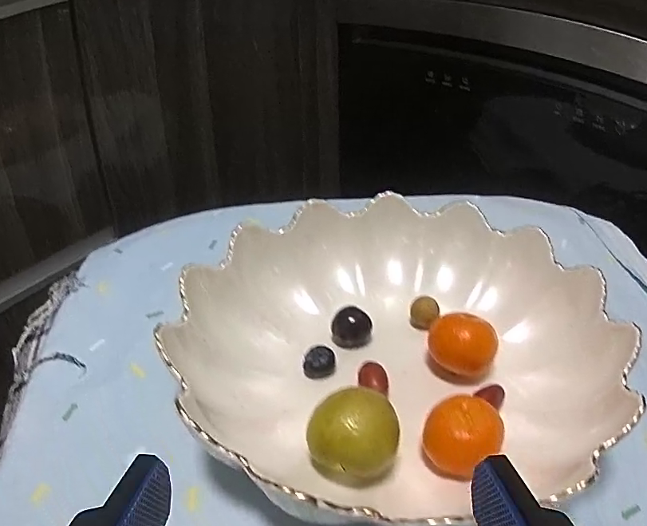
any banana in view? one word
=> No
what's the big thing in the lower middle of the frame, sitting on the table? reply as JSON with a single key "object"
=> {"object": "bowl"}
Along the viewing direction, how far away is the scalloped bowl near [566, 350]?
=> Its depth is about 29.4cm.
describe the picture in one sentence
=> A cream scalloped bowl with a few pieces of orange, green, red and dark fruit sits on a light blue cloth, with dark cabinets and a black appliance behind it and two gripper fingers at the bottom edge.
